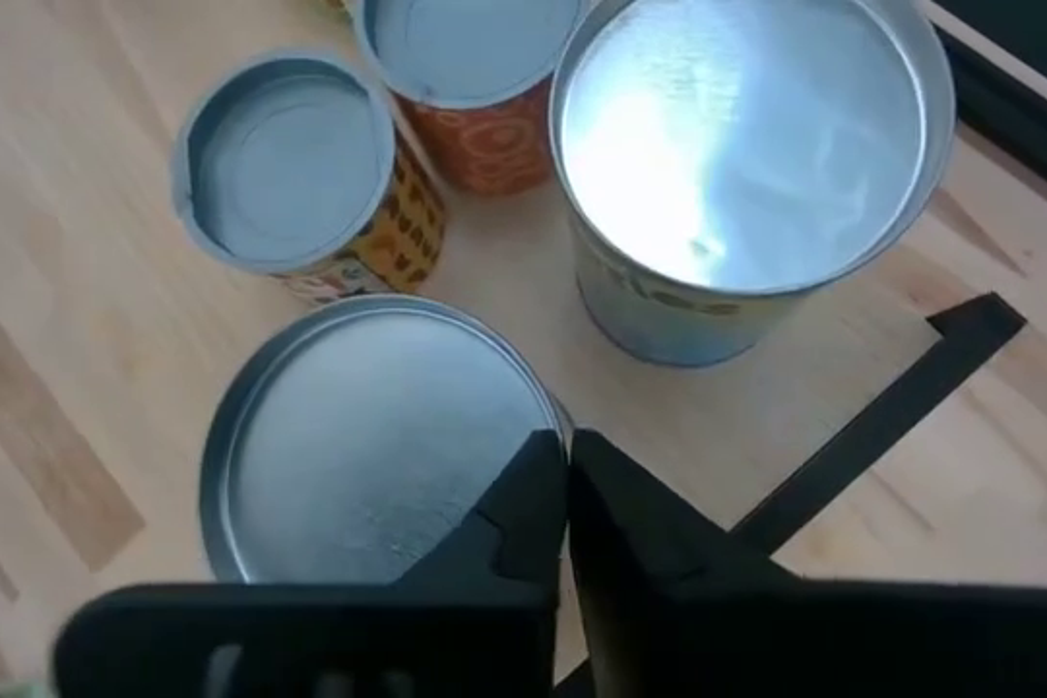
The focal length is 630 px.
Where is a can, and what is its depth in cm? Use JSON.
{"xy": [753, 113], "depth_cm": 15.9}
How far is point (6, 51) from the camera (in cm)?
45.3
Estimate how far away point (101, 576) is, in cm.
37.8
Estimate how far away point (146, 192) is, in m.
0.415
